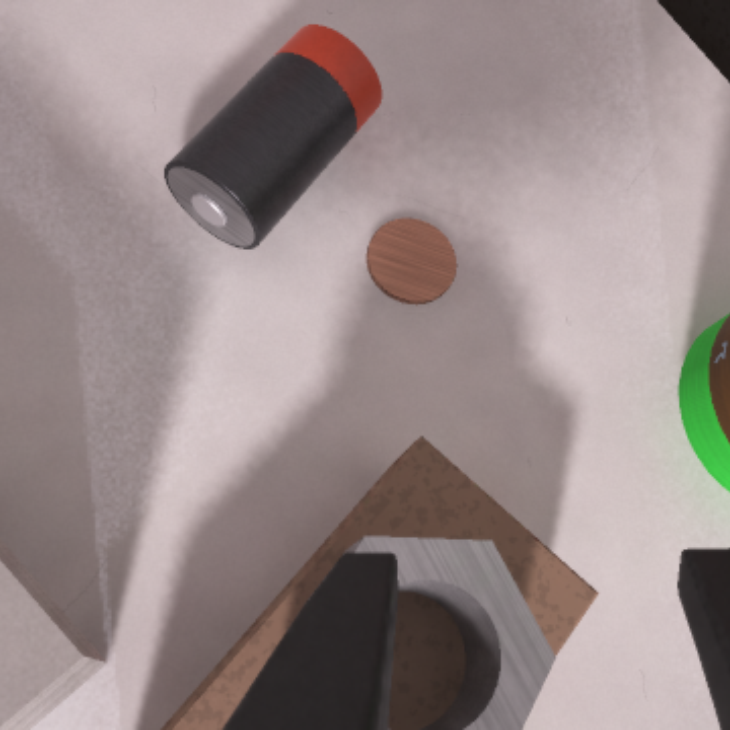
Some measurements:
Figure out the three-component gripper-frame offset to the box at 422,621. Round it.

2 centimeters left; 3 centimeters down; 3 centimeters forward

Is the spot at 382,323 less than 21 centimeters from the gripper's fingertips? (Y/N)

Y

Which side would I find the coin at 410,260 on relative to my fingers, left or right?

left

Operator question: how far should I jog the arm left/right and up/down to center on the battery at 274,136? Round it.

5 centimeters left; 4 centimeters up

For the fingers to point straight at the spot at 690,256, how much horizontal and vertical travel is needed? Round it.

5 centimeters right; 0 centimeters up

